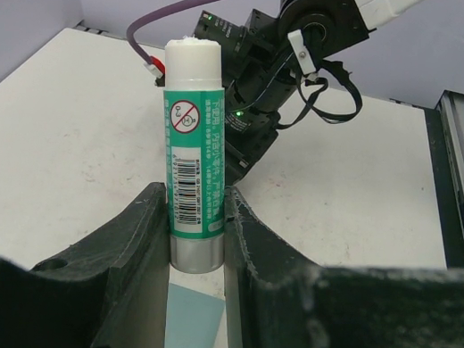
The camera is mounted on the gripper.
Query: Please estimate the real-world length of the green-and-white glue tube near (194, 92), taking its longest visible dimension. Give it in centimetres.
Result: Approximately 7.4 cm.
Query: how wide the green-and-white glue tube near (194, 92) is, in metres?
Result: 0.018 m wide.
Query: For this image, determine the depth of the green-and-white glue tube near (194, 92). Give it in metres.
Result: Estimated at 0.112 m.
